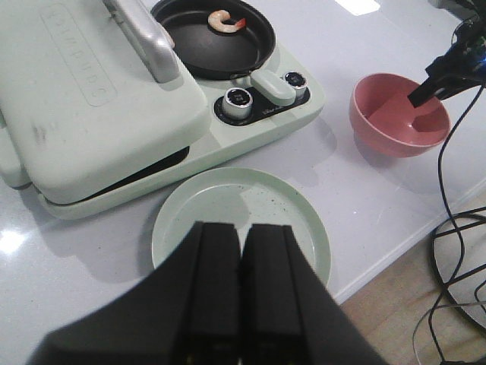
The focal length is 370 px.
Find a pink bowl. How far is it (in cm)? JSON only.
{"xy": [397, 129], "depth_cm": 53.7}
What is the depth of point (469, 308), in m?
1.245
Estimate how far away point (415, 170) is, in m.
0.517
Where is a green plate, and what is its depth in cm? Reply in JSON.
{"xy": [240, 197], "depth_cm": 43.2}
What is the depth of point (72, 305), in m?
0.340
